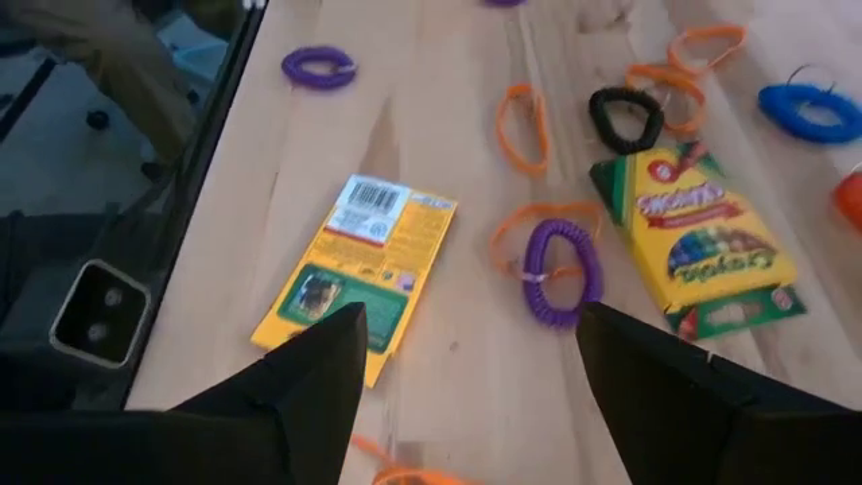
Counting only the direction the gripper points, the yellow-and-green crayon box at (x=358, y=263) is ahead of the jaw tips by 0.124 m.
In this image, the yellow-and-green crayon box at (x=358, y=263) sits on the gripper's left.
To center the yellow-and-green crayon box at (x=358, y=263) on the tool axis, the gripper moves 0.056 m to the left and 0.041 m down.
